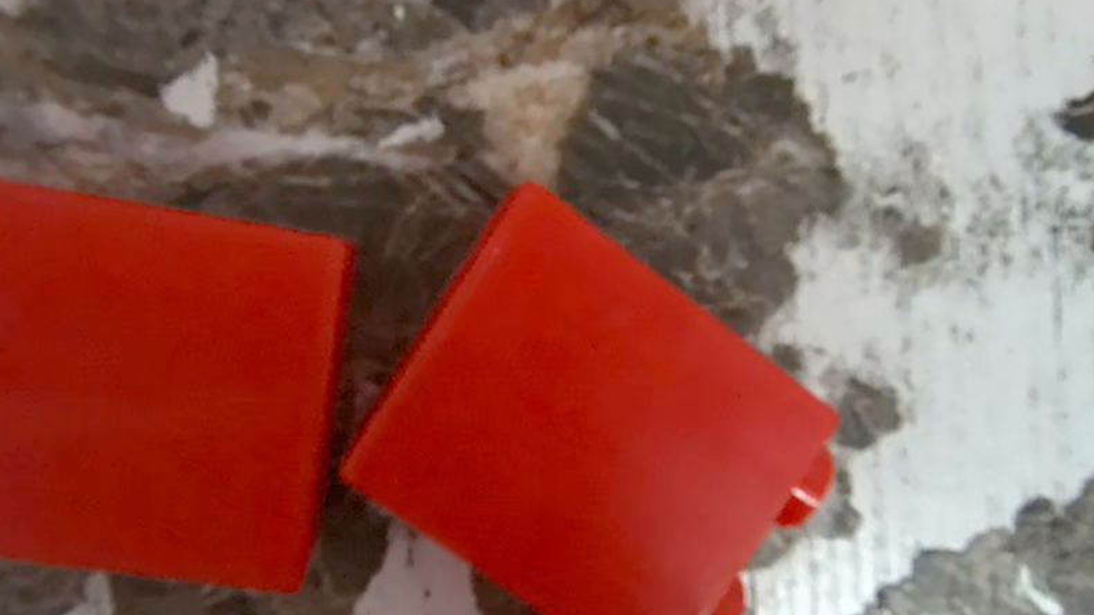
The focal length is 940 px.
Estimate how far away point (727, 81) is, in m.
0.103
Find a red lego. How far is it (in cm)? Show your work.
Pixel: (89, 417)
Edges: (64, 565), (117, 200)
Apparent size = sqrt((117 - 64)^2 + (565 - 200)^2) = 369 px
Physical size: about 3.1 cm
Distance = focal length * physical size / apparent size = 940 * 3.1 / 369 = 7.9 cm
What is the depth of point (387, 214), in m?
0.100
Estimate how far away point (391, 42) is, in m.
0.099
